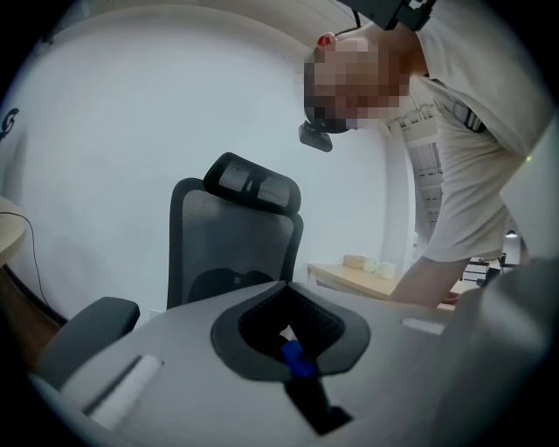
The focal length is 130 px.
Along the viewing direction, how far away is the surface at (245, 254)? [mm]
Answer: 466 mm
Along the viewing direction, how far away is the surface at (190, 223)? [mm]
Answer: 337 mm
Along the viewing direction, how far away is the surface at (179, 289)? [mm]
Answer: 299 mm
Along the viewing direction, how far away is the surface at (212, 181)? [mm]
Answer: 358 mm
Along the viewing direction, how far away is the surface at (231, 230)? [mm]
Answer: 428 mm
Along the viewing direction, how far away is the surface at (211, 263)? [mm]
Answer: 381 mm
